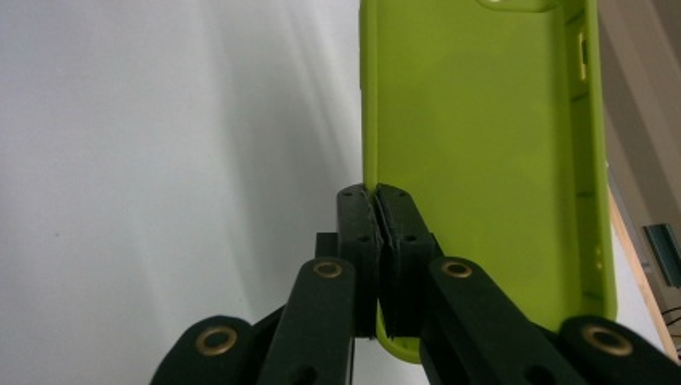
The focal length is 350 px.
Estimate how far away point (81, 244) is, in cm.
12.1
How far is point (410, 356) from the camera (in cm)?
9.5
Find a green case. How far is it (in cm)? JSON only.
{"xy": [481, 71], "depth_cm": 10.4}
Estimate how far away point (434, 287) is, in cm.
6.7
